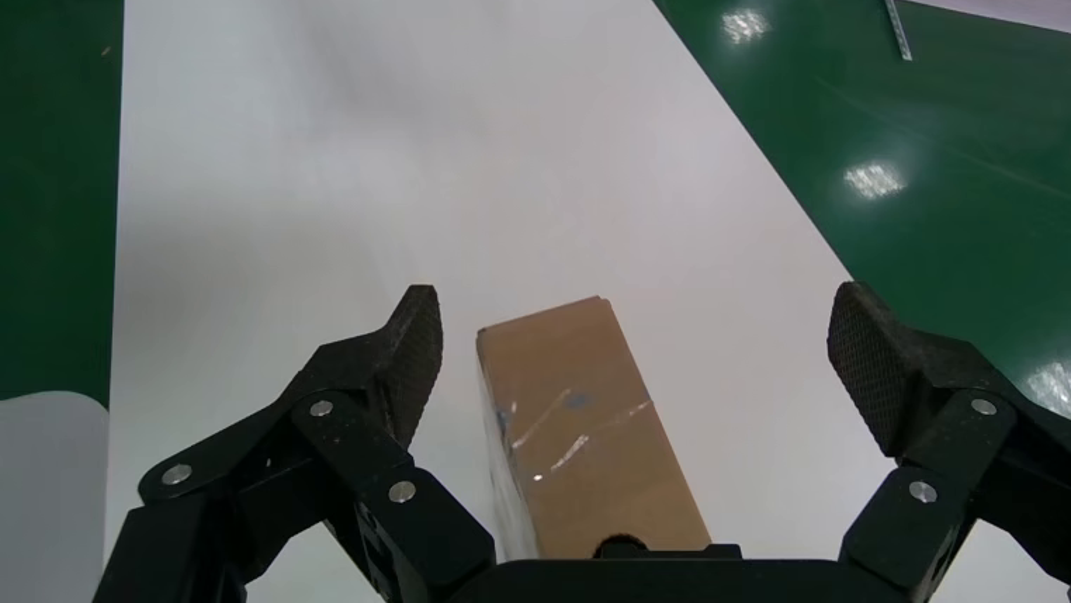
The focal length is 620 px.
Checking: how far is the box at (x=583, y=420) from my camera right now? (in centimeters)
19.7 cm.

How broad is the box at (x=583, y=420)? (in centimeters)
5.4 cm.

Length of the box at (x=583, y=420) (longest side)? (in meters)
0.079 m.

